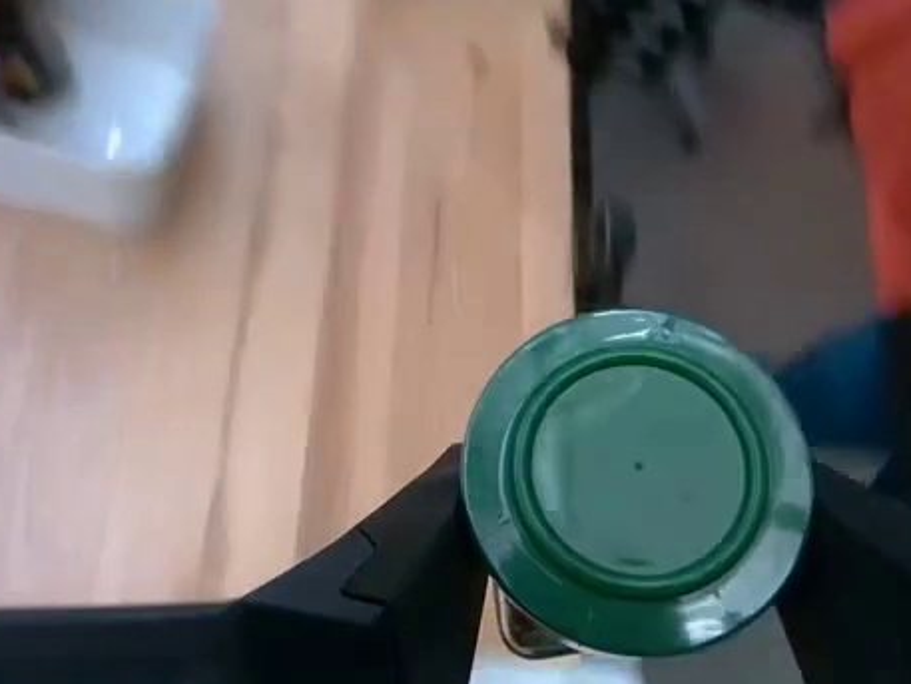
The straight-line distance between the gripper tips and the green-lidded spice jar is 3.0 cm.
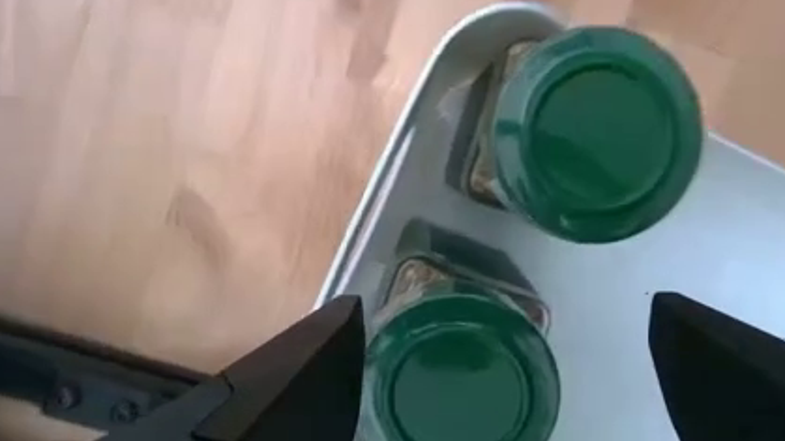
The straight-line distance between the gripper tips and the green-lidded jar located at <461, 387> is 2.6 cm.
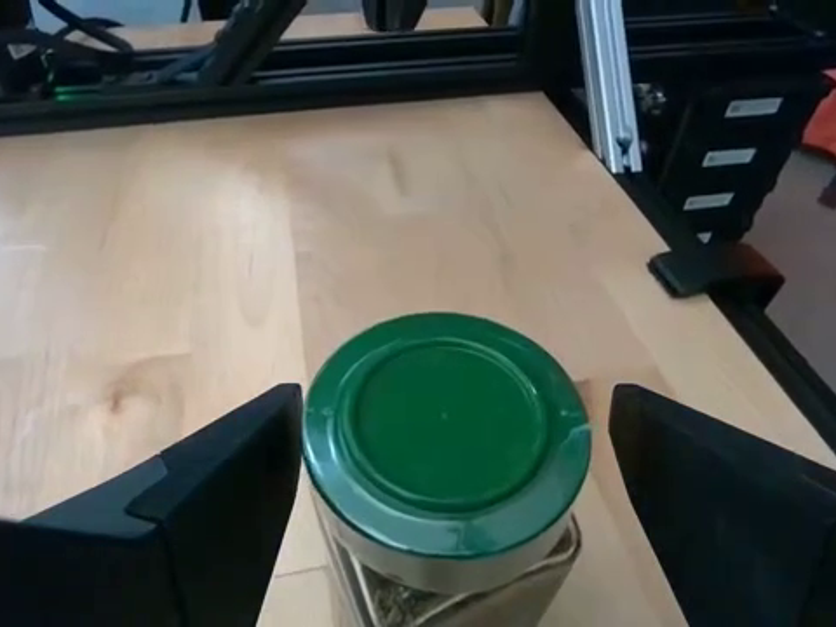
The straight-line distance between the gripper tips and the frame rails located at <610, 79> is 29.9 cm.
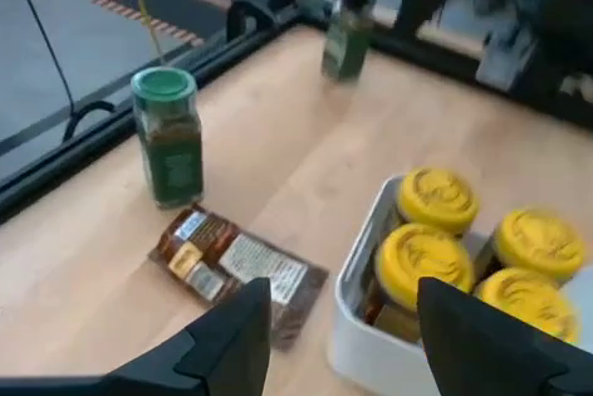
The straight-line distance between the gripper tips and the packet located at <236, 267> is 21.7 cm.
